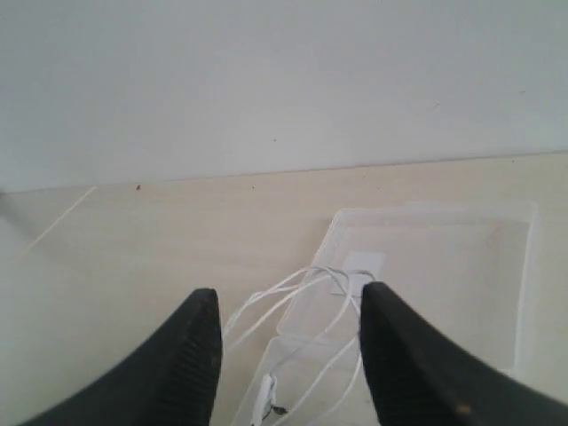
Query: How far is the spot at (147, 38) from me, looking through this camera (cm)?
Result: About 34.9 centimetres.
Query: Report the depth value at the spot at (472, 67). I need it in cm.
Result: About 24.3 centimetres.
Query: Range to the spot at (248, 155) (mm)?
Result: About 398 millimetres.
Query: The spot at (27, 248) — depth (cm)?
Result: About 54.1 centimetres.
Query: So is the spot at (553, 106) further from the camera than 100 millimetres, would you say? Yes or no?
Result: Yes.
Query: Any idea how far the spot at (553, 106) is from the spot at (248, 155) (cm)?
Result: About 23.9 centimetres.
